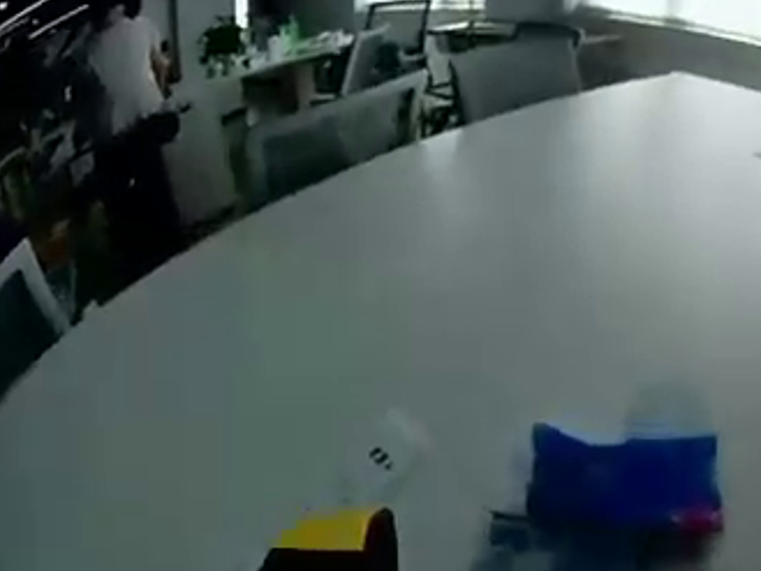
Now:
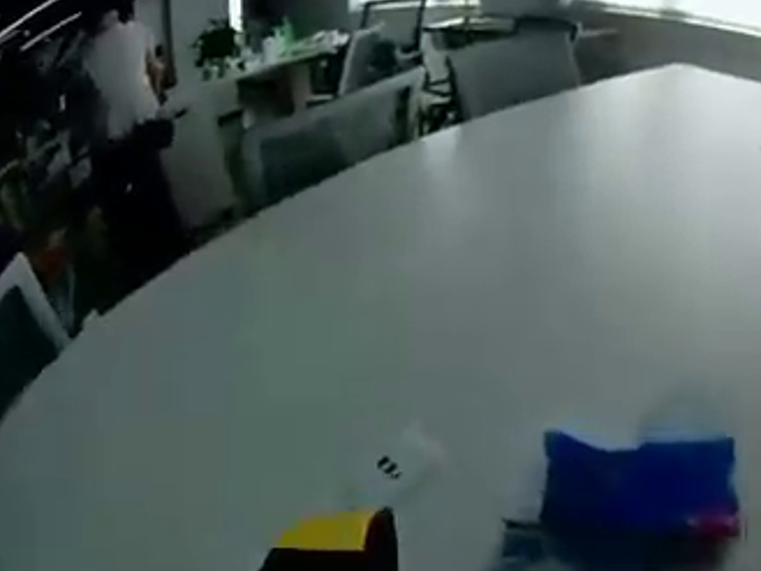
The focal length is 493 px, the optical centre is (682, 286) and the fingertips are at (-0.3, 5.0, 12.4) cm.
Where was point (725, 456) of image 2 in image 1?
[707, 453]
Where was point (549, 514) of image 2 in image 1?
[535, 506]
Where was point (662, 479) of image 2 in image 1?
[647, 475]
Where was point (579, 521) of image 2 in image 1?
[565, 514]
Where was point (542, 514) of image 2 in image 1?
[528, 506]
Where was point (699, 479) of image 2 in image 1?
[682, 475]
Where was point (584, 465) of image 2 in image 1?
[572, 459]
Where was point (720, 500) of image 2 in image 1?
[703, 497]
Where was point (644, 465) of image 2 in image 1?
[629, 460]
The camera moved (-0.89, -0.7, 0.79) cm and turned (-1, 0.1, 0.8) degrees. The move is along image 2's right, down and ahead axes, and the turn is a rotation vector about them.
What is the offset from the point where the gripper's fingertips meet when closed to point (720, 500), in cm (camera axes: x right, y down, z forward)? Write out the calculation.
Match in image 1: (703, 497)
Lens distortion: too large to triangulate
Estimated depth ≈ 30.7 cm
Right of the camera ≈ 2.6 cm
Down from the camera ≈ 14.3 cm
From the fingertips = (right, down, depth) − fingertips = (2.6, 14.3, 30.7) − (-0.3, 5.0, 12.4) = (2.9, 9.3, 18.3) cm
Would closing now pinch that exact spot? no
